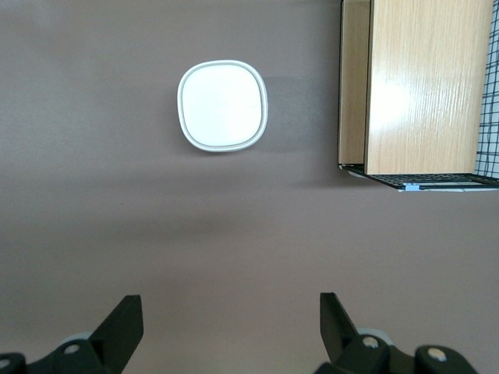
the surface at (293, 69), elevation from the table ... 0.0 in
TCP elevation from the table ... 17.5 in
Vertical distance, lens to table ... 23.2 in
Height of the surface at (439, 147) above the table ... 6.4 in
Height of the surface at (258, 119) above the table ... 5.3 in
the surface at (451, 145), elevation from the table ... 6.4 in
